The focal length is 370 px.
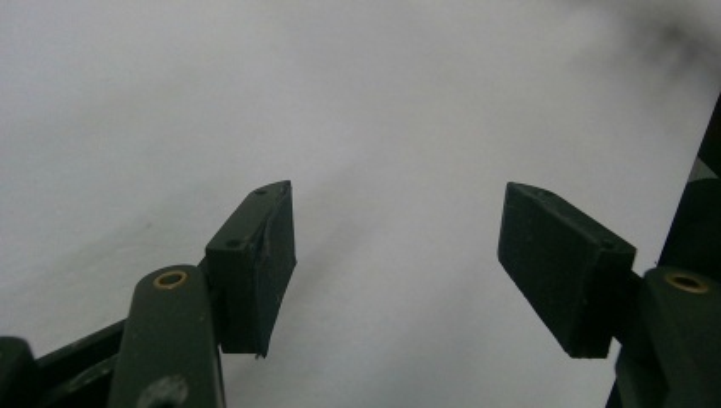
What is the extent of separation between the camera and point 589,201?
21.0 centimetres

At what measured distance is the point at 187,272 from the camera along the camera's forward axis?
7.2cm

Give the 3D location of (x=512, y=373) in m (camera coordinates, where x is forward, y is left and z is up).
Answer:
(0.154, -0.065, -0.072)

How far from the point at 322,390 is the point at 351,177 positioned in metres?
0.087

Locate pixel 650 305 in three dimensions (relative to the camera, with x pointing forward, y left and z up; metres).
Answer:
(0.063, -0.050, -0.018)

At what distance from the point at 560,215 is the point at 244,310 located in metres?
0.070

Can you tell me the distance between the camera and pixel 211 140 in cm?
15.4

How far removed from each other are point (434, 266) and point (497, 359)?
0.152ft

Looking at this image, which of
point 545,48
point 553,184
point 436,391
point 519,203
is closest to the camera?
point 519,203

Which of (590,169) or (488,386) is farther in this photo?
(590,169)

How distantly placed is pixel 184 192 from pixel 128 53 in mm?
71

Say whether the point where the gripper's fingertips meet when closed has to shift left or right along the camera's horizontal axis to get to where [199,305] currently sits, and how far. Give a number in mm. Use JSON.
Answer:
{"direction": "left", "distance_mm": 38}

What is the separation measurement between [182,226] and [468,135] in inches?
5.85

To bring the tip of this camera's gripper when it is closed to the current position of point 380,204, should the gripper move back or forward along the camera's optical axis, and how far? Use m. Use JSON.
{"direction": "forward", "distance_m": 0.054}

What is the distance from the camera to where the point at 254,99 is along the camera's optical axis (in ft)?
0.553

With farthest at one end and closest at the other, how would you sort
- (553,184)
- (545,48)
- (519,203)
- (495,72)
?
(545,48), (495,72), (553,184), (519,203)

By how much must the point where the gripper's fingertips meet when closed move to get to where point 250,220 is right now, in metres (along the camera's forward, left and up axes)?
(-0.033, 0.034, 0.003)

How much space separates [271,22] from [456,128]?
0.368 feet

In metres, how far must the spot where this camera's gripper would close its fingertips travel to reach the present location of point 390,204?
0.057

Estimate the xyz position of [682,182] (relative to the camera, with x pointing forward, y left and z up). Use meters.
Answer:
(0.242, -0.215, 0.014)

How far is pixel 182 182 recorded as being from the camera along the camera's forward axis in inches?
5.65

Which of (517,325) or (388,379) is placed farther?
(517,325)

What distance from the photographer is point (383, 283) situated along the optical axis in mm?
153

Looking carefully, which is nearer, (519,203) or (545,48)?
(519,203)

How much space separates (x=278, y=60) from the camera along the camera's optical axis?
0.595 ft

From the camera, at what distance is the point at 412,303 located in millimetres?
153

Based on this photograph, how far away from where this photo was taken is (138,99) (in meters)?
0.151
